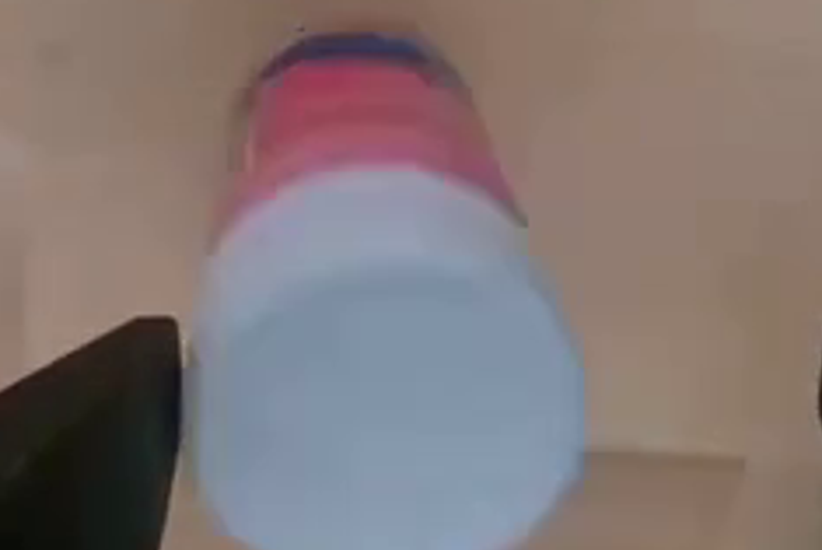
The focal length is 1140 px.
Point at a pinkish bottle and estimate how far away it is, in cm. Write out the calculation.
Pixel: (376, 352)
Edge pixels: (197, 310), (561, 310)
Size in the image = 561 - 197 = 364 px
Actual size ≈ 3.4 cm
Depth = focal length × actual size / size in the image = 1140 × 3.4 / 364 = 10.6 cm
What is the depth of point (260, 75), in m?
0.17
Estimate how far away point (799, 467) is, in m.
0.21
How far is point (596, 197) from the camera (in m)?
0.18
